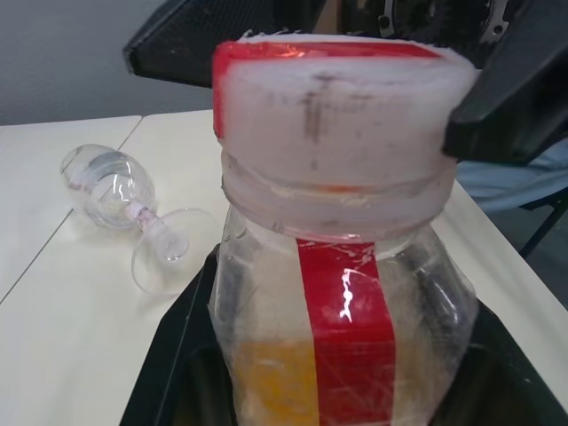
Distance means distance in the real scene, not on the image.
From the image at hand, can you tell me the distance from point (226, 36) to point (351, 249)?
57 millimetres

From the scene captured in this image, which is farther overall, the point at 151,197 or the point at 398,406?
the point at 151,197

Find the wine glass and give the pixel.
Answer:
[133,210]

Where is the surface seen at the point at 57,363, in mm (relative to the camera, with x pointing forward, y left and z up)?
(216, 142, -93)

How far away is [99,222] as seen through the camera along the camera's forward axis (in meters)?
0.29

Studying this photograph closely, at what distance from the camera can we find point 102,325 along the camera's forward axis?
9.33 inches

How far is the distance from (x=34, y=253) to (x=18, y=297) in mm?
51

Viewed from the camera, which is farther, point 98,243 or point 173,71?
point 98,243

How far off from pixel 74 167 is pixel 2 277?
0.10 metres

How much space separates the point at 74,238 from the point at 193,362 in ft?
1.01

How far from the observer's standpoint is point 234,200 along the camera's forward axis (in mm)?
62

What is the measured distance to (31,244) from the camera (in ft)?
1.01

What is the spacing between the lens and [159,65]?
0.07 m

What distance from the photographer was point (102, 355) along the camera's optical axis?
218 mm

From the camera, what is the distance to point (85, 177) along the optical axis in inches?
11.43

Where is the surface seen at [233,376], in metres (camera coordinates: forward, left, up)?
(0.060, 0.009, -0.028)

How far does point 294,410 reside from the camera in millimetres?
59

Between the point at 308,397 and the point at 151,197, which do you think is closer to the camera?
the point at 308,397
